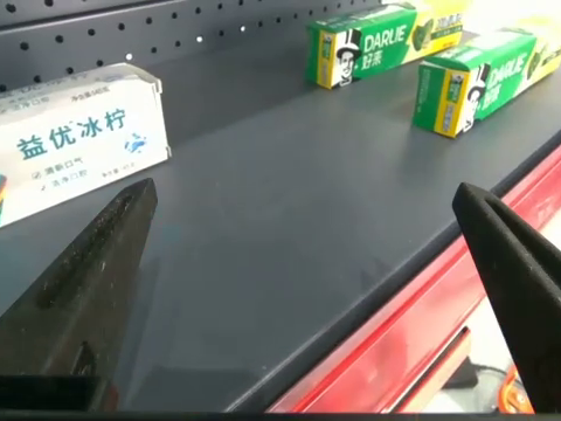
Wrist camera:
Less than 14cm from the camera: is that where the white-and-teal box at (x=29, y=152) is?
=> no
Length of the straight line joining the point at (x=191, y=183) and the white-and-teal box at (x=29, y=152)?
=> 8.7cm
What's the distance from my viewpoint to the point at (x=261, y=225)?
=> 21.8cm
The point at (x=255, y=201) and the point at (x=182, y=67): which of them is farther from the lens?
=> the point at (x=182, y=67)
If I'm looking through this camera, how far away is the point at (x=431, y=221)?
=> 22.4cm
how far between the point at (x=255, y=201) and the point at (x=182, y=67)
=> 19.2cm
Measure the straight-line distance from the point at (x=261, y=225) to the point at (x=153, y=105).
=> 9.6cm
